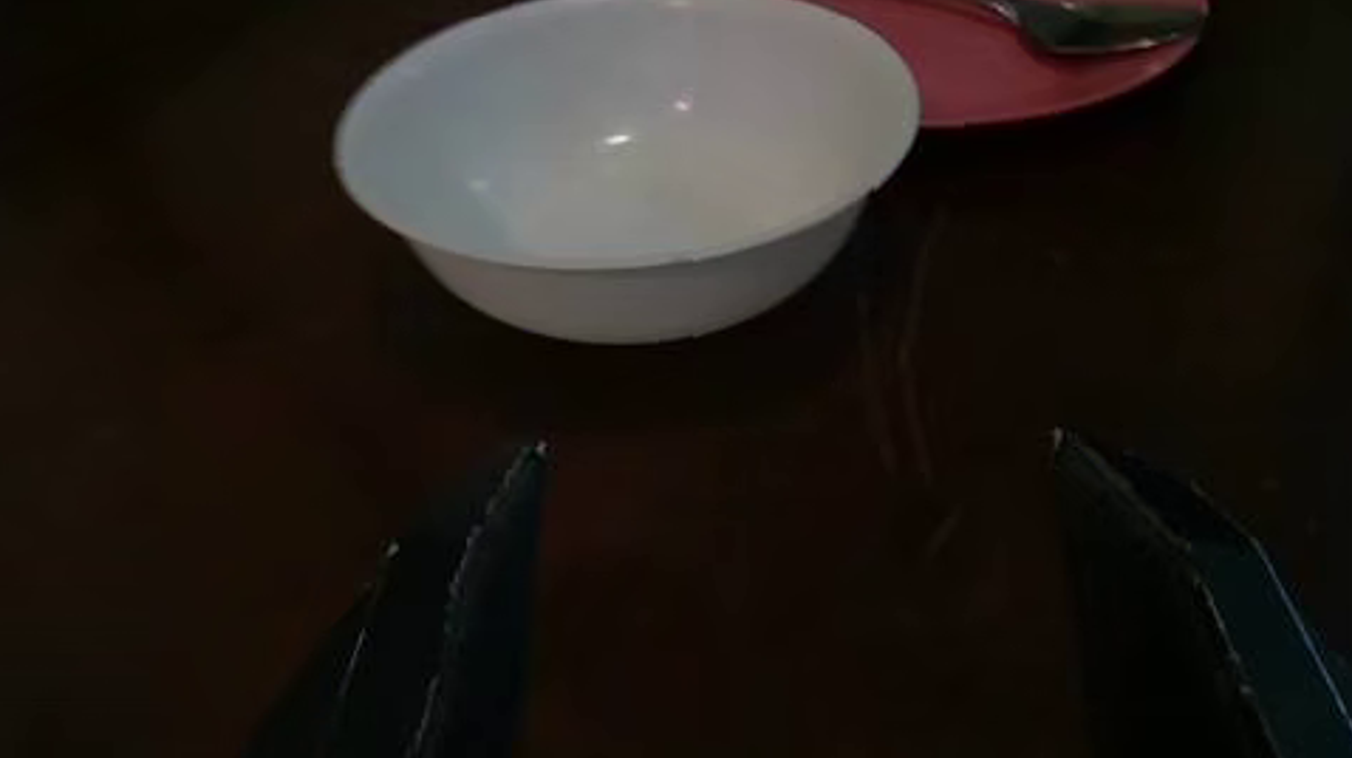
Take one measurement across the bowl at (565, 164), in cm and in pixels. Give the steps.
Actual size ≈ 14.8 cm
Endpoints: (338, 164), (895, 164)
Apparent size = 895 − 338 = 557 px
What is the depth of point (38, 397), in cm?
33.1
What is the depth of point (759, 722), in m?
0.230
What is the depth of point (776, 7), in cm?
37.8
